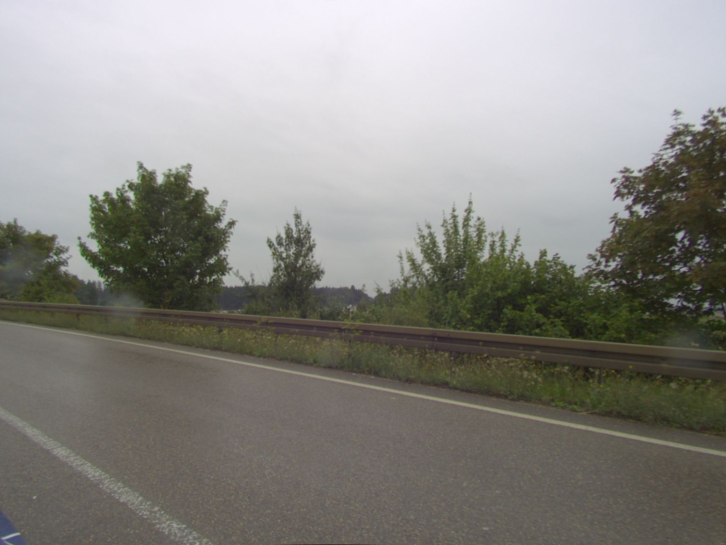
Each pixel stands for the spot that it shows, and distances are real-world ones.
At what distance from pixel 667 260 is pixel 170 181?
1633cm

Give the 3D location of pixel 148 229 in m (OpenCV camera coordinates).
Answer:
(-8.11, -1.59, 16.62)

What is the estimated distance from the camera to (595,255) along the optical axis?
9048 millimetres

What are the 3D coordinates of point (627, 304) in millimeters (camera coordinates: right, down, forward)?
(4620, 552, 8262)

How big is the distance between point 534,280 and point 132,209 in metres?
16.8

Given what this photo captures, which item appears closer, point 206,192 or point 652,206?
point 652,206

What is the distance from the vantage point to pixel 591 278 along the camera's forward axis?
9.07m

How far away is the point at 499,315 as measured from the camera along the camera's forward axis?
31.1 feet

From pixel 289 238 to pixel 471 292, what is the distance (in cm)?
790

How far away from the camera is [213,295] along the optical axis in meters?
20.1

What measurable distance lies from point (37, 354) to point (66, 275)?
23305mm

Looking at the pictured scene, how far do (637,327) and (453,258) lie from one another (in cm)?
482

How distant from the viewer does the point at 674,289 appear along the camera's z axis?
8.08 meters

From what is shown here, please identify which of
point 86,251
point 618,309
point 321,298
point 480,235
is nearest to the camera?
point 618,309

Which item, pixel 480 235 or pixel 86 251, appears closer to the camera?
pixel 480 235

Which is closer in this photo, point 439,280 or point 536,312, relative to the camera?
point 536,312

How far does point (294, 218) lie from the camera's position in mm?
16529

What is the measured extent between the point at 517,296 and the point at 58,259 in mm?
30012

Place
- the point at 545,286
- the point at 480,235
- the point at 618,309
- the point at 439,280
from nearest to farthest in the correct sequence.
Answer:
the point at 618,309 < the point at 545,286 < the point at 480,235 < the point at 439,280

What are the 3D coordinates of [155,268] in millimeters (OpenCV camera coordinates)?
(-8030, -150, 16990)

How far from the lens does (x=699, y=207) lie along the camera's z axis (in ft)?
23.4

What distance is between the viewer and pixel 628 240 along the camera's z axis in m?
9.32

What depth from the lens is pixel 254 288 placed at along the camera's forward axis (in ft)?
61.1
